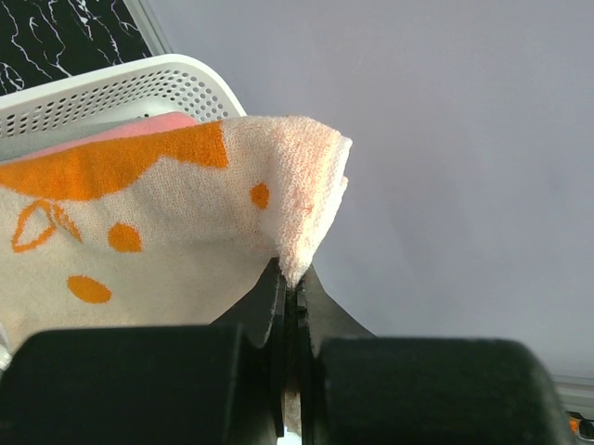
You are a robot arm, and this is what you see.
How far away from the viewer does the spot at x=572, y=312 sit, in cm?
Looks like 43.3 centimeters.

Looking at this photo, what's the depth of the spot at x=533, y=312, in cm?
Depth: 45.7 centimeters.

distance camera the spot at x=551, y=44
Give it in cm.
About 31.9 centimeters.

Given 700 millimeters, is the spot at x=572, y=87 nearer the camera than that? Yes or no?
yes

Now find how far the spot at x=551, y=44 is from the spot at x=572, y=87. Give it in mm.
Roughly 44 millimeters in a straight line.

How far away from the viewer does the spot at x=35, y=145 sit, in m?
Looks like 0.325 meters.

